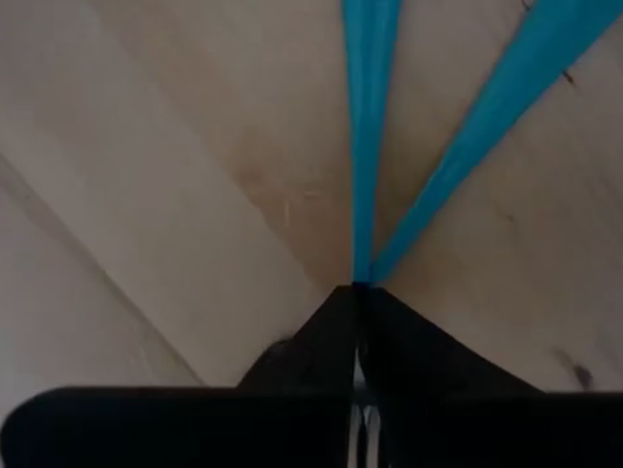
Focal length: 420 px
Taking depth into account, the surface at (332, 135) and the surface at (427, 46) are 1.3 in apart.
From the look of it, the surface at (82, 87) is 4.5 in from the camera.
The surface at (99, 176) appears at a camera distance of 4.7 in.
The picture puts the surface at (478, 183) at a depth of 4.5 in.
